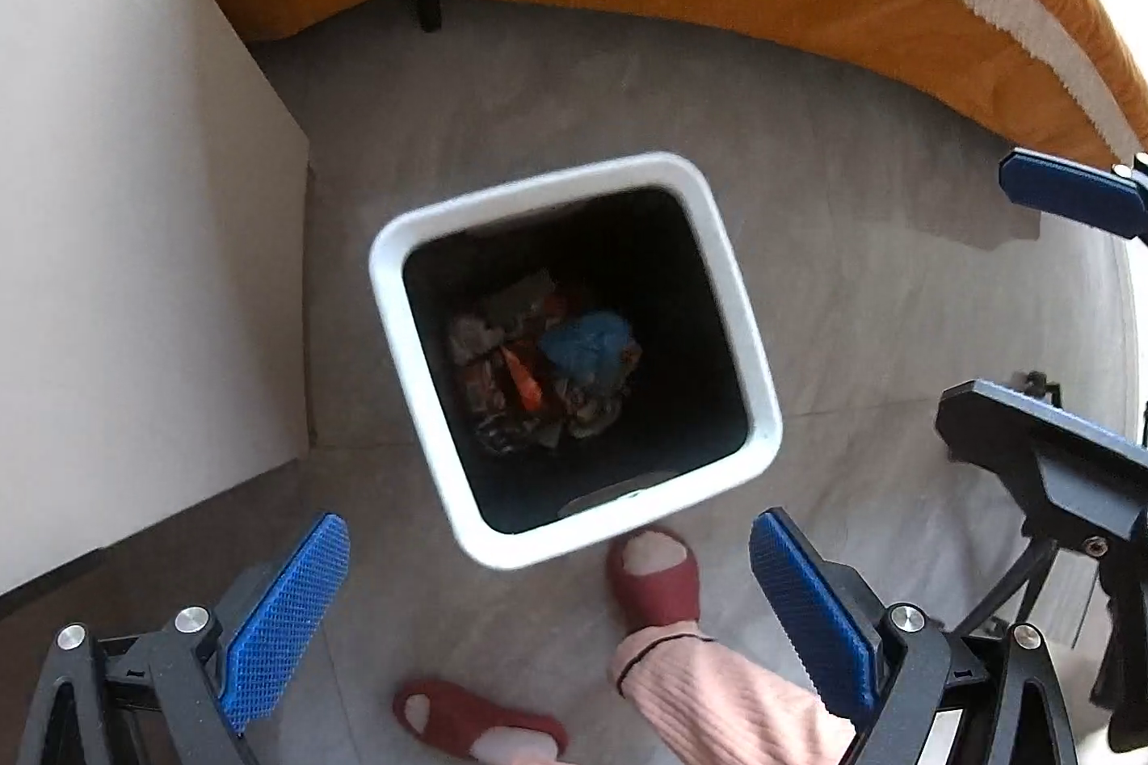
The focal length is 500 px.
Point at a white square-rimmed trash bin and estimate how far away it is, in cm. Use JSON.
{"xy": [639, 221], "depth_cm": 35.3}
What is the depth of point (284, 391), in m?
0.403
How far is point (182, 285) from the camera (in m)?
0.234
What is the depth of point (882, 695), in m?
0.050
